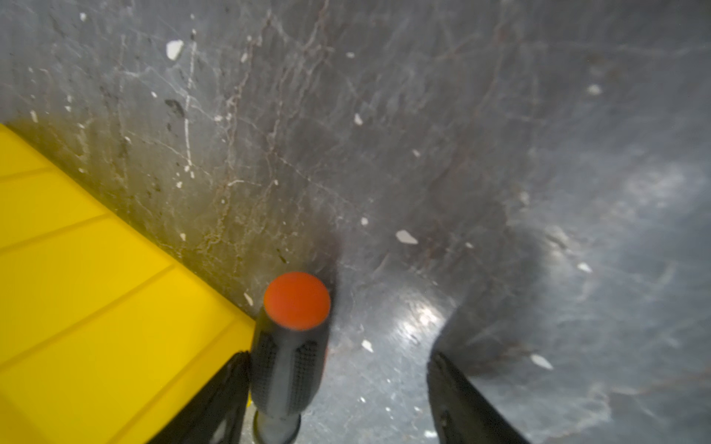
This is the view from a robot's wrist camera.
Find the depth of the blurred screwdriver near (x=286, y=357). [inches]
Around 3.1 inches.
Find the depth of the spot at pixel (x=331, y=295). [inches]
Around 4.0 inches.
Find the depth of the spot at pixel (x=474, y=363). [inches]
Around 3.4 inches.
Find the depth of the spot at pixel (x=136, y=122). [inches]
Around 4.3 inches.
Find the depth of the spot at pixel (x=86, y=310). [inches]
Around 3.7 inches.
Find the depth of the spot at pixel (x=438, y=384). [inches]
Around 3.4 inches.
